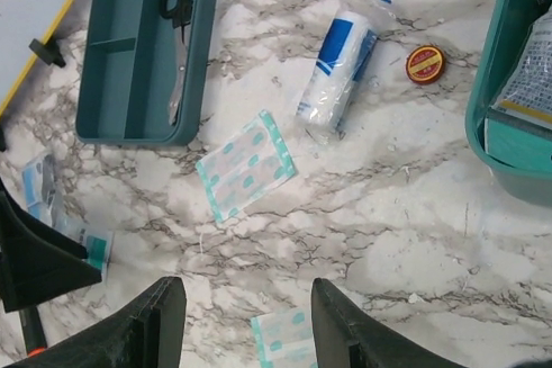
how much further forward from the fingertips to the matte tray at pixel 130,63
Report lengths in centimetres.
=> Approx. 36.2 centimetres.
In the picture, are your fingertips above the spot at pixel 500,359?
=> Yep.
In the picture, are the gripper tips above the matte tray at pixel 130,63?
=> Nope.
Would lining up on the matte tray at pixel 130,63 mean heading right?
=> nope
